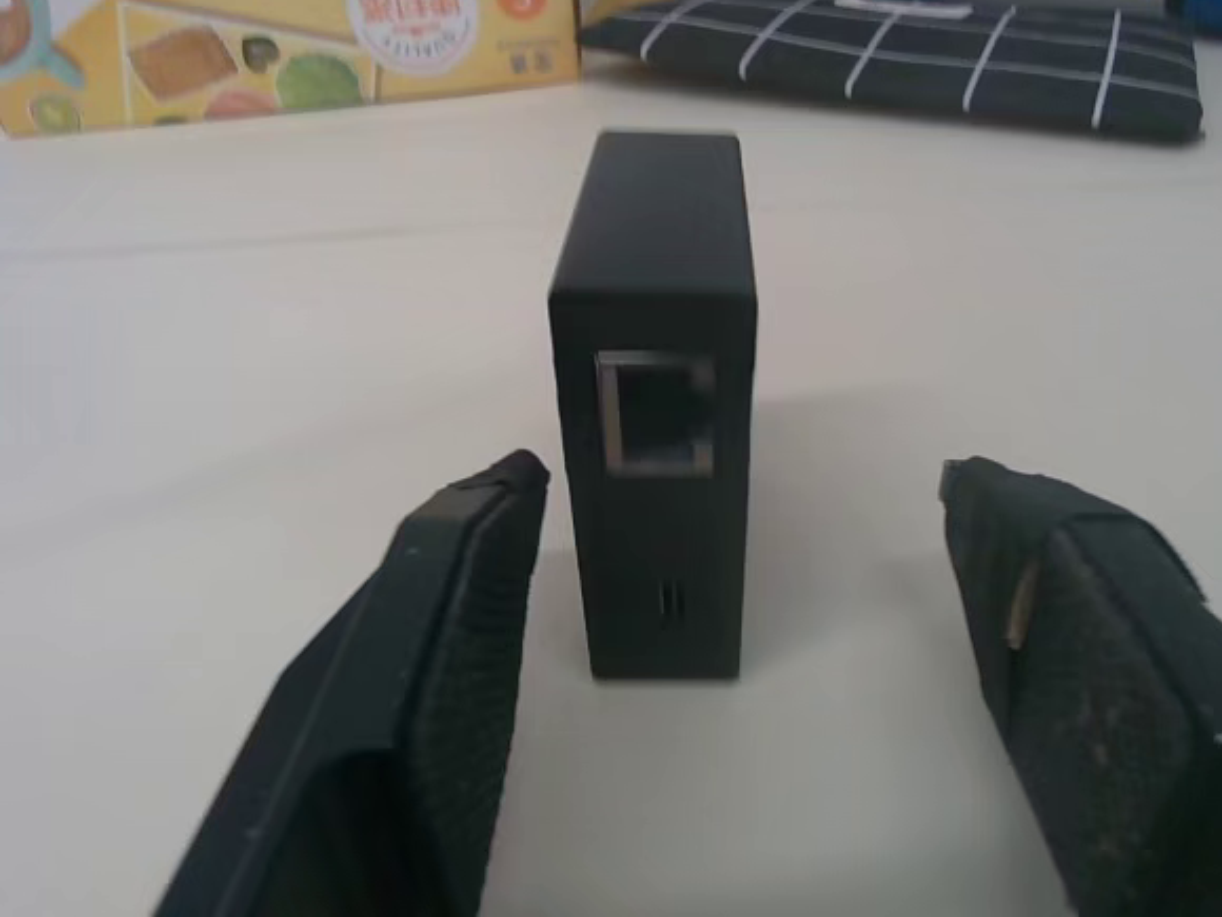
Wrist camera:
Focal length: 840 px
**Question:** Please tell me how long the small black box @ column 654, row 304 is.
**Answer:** 7.2 centimeters

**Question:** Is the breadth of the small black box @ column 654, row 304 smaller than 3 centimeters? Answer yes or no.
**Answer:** yes

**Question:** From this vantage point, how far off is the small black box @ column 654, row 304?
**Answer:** 7.6 centimeters

